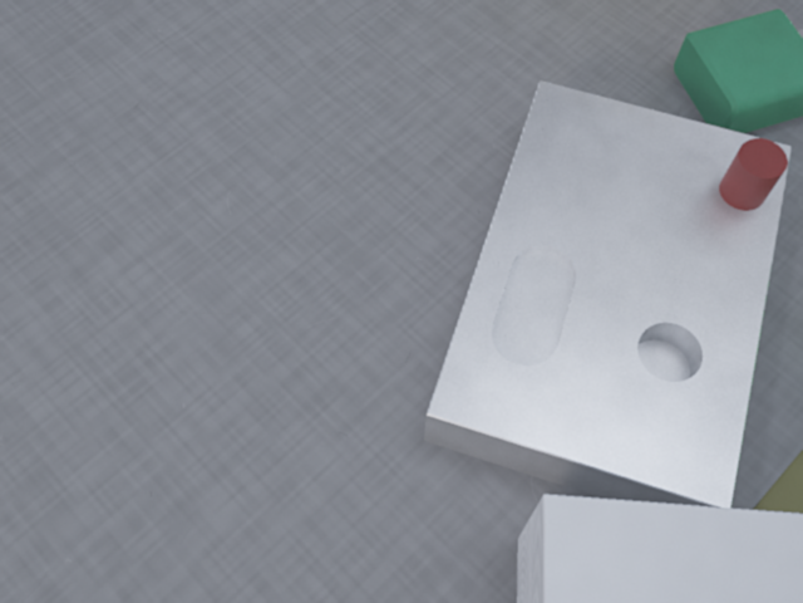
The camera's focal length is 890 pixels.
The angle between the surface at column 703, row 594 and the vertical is 90°.
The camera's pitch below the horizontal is 63°.
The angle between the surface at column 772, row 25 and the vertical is 90°.
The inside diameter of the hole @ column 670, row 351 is 1 inch.
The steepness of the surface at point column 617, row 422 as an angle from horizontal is 0°.
